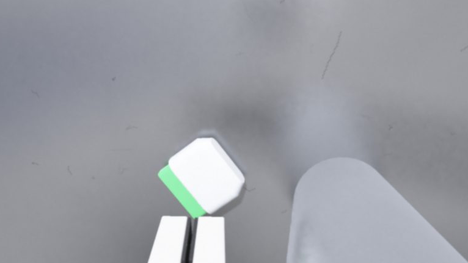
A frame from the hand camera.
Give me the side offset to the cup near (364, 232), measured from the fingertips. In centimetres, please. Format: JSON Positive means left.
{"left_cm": -5.0}
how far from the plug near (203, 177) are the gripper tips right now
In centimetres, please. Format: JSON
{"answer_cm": 7.4}
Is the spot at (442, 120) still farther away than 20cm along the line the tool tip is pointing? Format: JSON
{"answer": false}
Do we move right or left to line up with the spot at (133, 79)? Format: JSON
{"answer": "left"}
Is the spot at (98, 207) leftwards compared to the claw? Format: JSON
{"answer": true}
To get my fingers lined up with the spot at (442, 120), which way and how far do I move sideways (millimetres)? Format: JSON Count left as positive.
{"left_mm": -106}
